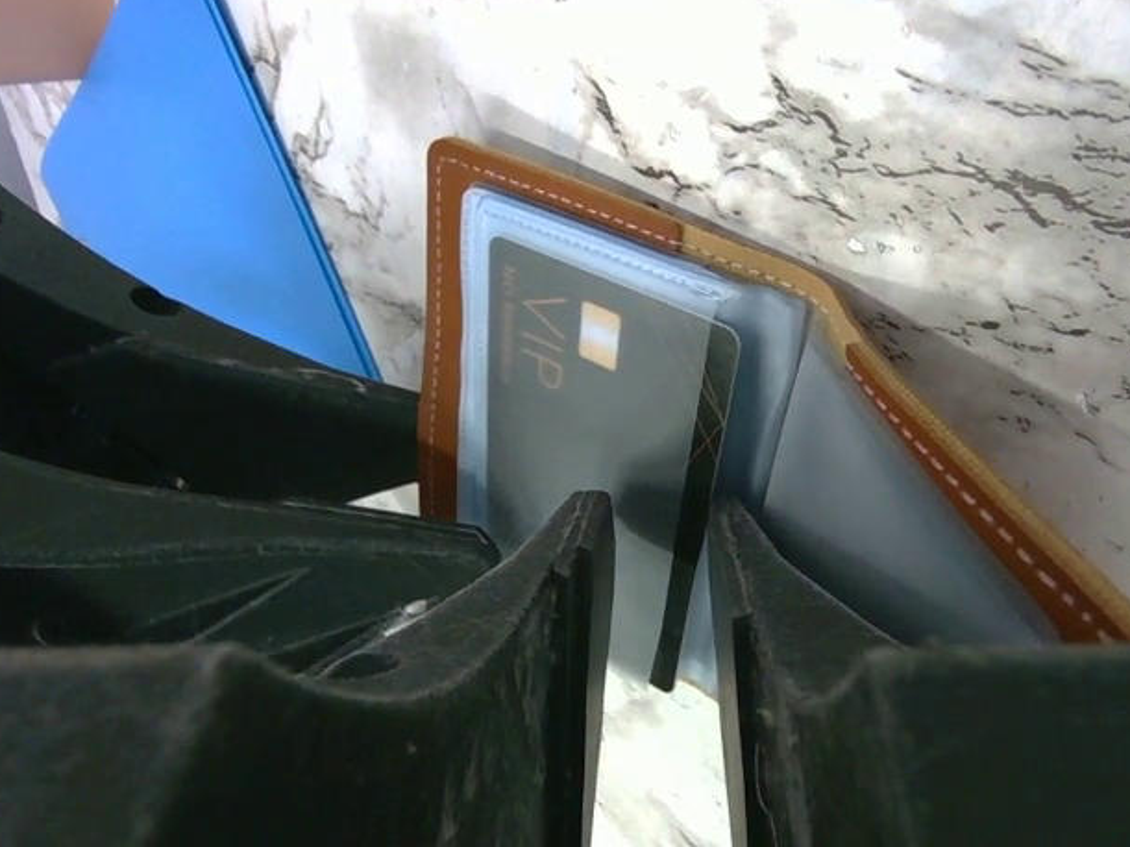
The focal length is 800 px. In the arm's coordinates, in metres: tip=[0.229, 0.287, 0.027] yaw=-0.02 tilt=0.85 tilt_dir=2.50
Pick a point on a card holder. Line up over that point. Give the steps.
Card holder: pixel (908, 531)
Going straight down, the gripper lands at: (658, 509)
Gap right in the picture ≈ 0.049 m
Gap up in the picture ≈ 0.015 m, after correcting for the viewing angle (in raw pixels, the point is below the landing spot)
Picture right, in the arm's axes = (cos(yaw), sin(yaw)) = (cos(-0.02), sin(-0.02)) = (1.000, -0.020)
Picture up, in the arm's axes = (-sin(yaw), cos(yaw)) = (0.020, 1.000)
Move = gap right × picture right + gap up × picture up = 0.049 × (1.000, -0.020) + 0.015 × (0.020, 1.000) = (0.049, 0.014) m
Target = tip + move = (0.229, 0.287) + (0.049, 0.014) = (0.278, 0.301) m
Length of the move = √(0.049² + 0.014²) = 0.051 m
Lined up before moving (within 0.02 m)? 0.051 ≥ 0.02, so no
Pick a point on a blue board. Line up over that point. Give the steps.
Blue board: pixel (167, 172)
Going straight down, the gripper lands at: (658, 509)
Gap right in the picture ≈ -0.247 m
Gap up in the picture ≈ 0.041 m
Picture right, in the arm's axes = (cos(yaw), sin(yaw)) = (cos(-0.02), sin(-0.02)) = (1.000, -0.020)
Picture up, in the arm's axes = (-sin(yaw), cos(yaw)) = (0.020, 1.000)
Move = gap right × picture right + gap up × picture up = -0.247 × (1.000, -0.020) + 0.041 × (0.020, 1.000) = (-0.246, 0.046) m
Target = tip + move = (0.229, 0.287) + (-0.246, 0.046) = (-0.017, 0.333) m
Length of the move = √((-0.246)² + 0.046²) = 0.250 m
Lined up before moving (within 0.02 m)? 0.250 ≥ 0.02, so no
